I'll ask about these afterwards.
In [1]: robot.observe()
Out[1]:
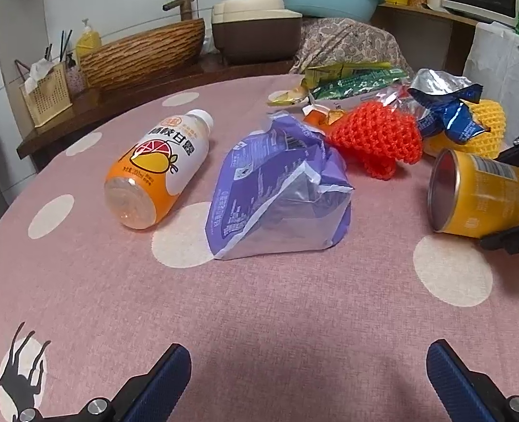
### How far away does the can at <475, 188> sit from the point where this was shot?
15.9 cm

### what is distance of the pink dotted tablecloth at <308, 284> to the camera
18.0 cm

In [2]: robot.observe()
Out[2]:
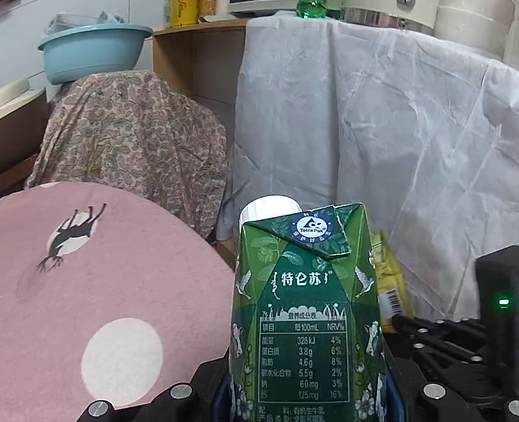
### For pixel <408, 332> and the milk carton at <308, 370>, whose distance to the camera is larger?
Pixel <408, 332>

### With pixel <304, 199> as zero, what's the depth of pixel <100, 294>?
-37.0 cm

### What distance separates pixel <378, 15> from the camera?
37.4 cm

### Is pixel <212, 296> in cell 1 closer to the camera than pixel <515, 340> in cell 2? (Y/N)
N

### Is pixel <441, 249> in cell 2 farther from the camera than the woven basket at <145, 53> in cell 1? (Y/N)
N

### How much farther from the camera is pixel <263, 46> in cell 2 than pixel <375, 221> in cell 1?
33.4 cm

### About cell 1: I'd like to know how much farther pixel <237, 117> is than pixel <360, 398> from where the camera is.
27.9 cm

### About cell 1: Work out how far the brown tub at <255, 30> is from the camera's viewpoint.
62.7 cm

